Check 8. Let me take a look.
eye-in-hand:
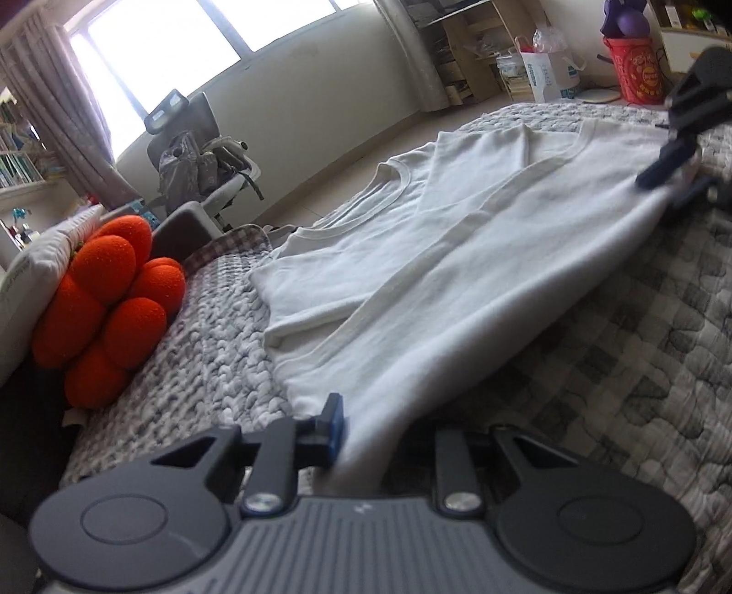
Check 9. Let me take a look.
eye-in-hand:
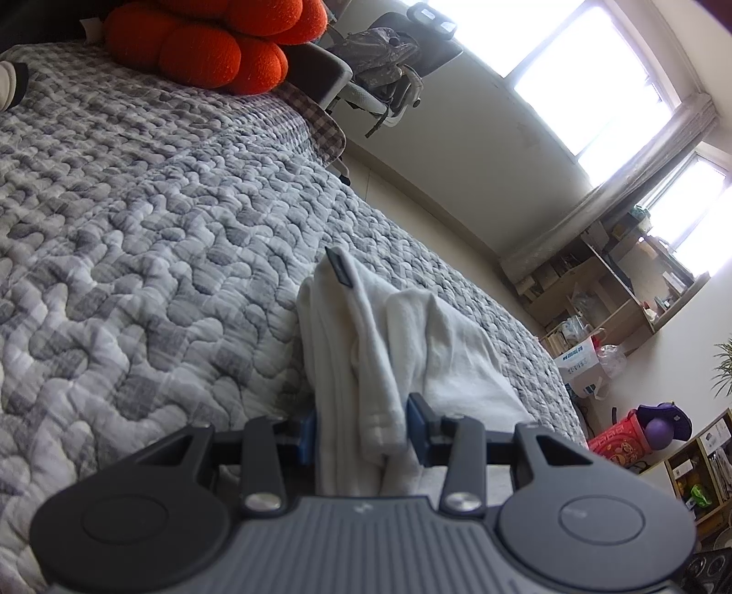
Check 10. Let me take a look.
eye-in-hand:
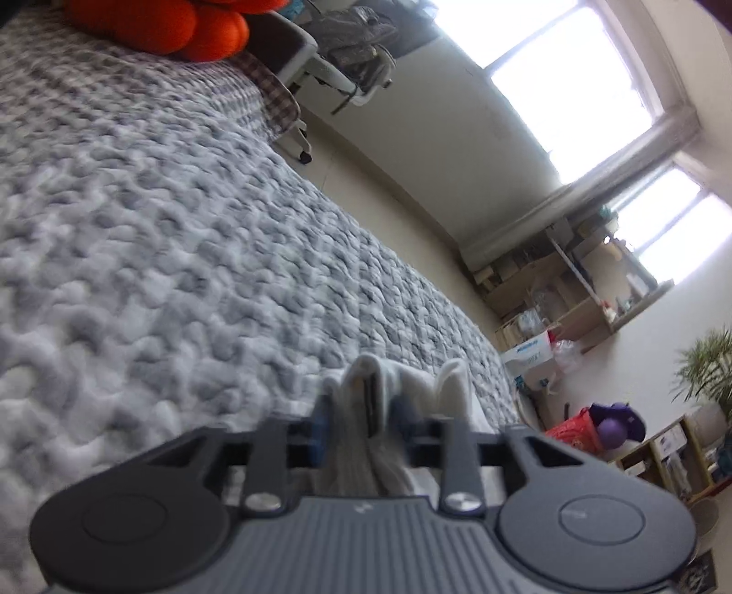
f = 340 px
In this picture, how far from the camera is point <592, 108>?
169.5 centimetres.

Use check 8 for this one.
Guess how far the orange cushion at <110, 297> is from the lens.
46.2 centimetres.

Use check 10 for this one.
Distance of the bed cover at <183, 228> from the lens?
18.1 centimetres.

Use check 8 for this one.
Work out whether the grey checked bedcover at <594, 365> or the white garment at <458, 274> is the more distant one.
The white garment.

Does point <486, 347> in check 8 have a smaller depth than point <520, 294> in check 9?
Yes.

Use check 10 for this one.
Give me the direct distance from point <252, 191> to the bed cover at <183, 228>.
9.7 centimetres.

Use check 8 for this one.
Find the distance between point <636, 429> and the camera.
10.0 centimetres.

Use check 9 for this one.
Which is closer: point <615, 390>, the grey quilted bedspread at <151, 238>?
The grey quilted bedspread at <151, 238>.

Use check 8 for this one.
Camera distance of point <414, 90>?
210.7 centimetres.

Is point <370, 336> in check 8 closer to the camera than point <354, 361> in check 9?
No.

